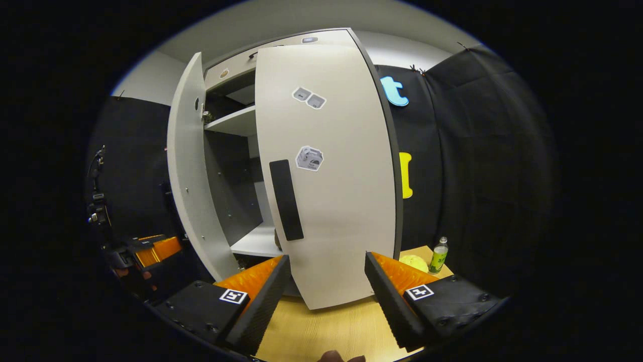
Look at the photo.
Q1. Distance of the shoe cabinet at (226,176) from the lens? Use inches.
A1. Roughly 19.0 inches.

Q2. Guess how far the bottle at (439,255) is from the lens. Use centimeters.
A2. Approximately 47.7 centimeters.

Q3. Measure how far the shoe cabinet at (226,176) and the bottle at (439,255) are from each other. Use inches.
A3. 35.1 inches or so.

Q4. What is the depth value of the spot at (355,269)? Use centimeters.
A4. Close to 34.0 centimeters.

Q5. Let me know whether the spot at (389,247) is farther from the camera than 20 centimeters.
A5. yes

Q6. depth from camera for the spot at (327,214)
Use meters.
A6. 0.308 meters, roughly.

